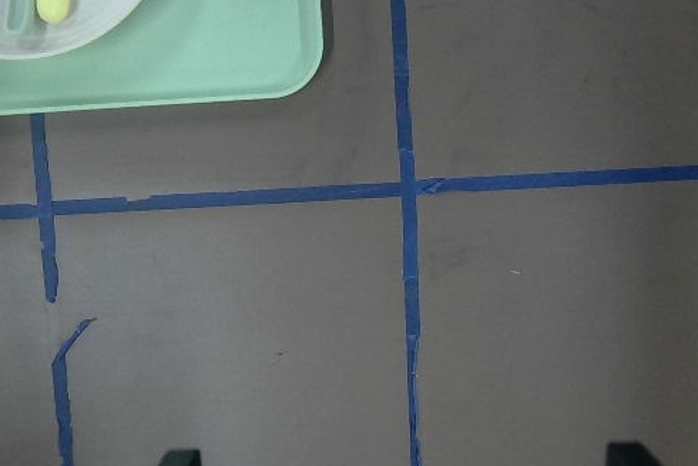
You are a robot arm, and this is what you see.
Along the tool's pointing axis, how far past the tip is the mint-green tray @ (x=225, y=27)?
0.290 m.

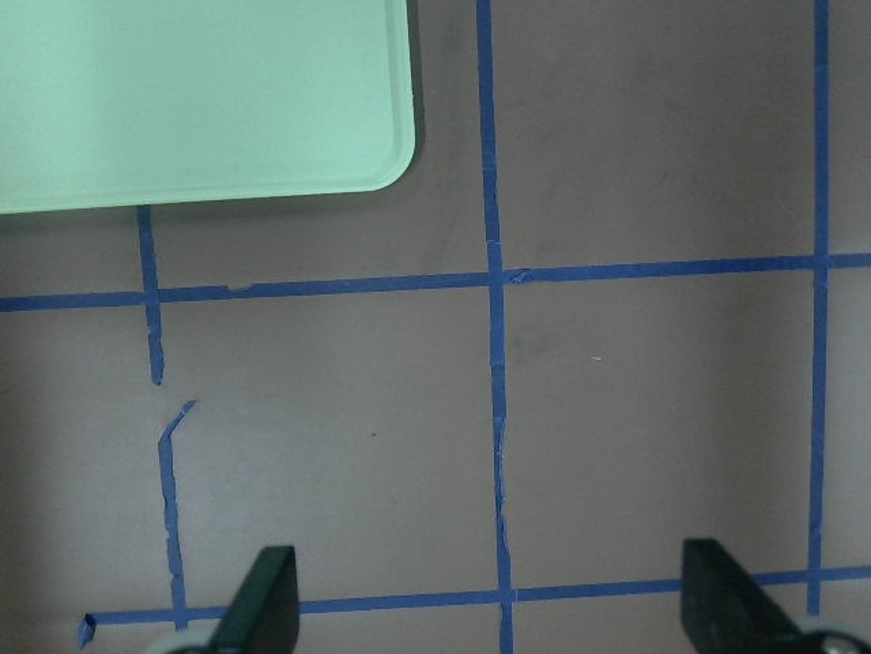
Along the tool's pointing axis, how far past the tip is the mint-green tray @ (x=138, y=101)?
0.287 m.

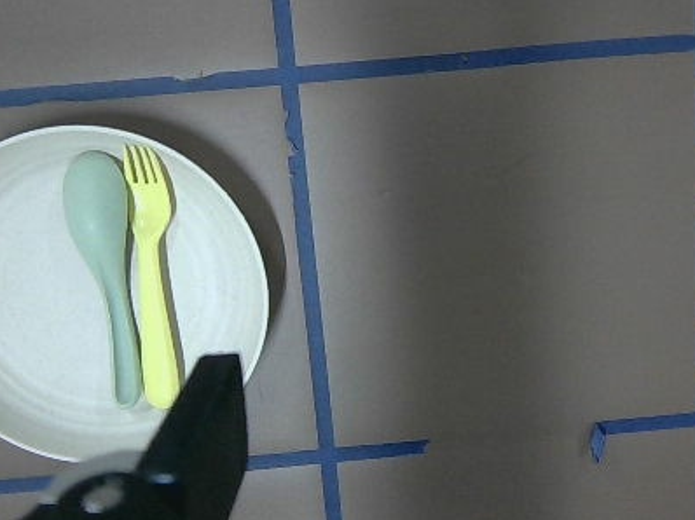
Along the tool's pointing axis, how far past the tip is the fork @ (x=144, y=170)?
0.300 m.

